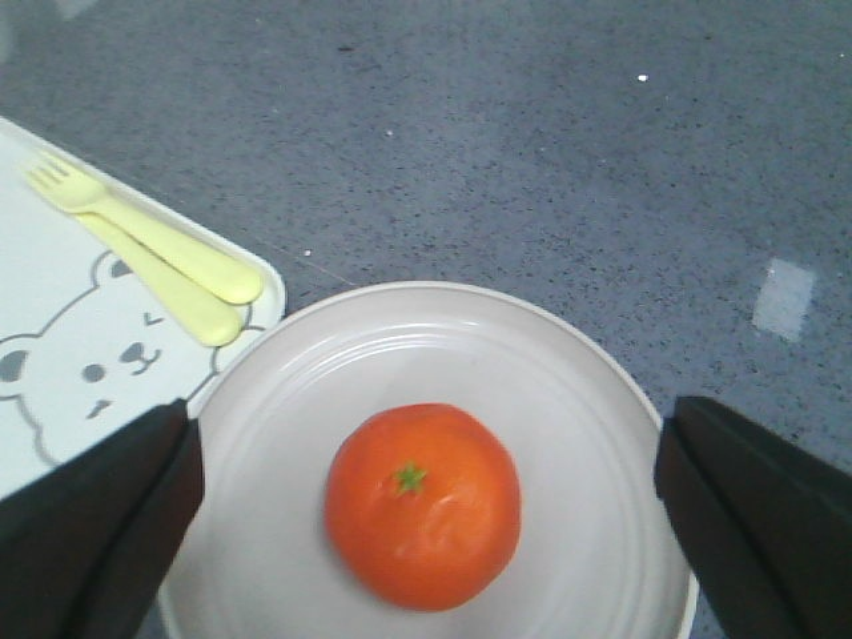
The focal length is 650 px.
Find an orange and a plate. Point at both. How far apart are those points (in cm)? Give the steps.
Orange: at (421, 489), depth ≈ 21.0 cm
Plate: at (599, 569), depth ≈ 24.5 cm
Gap in the image plane ≈ 7.7 cm
Depth gap = 24.5 - 21.0 = 3.5 cm
Distance = √(gap in the image plane² + depth gap²) = √(7.7² + 3.5²) = 8.5 cm
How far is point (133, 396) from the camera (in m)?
0.29
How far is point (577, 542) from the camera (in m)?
0.25
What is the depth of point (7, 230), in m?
0.35
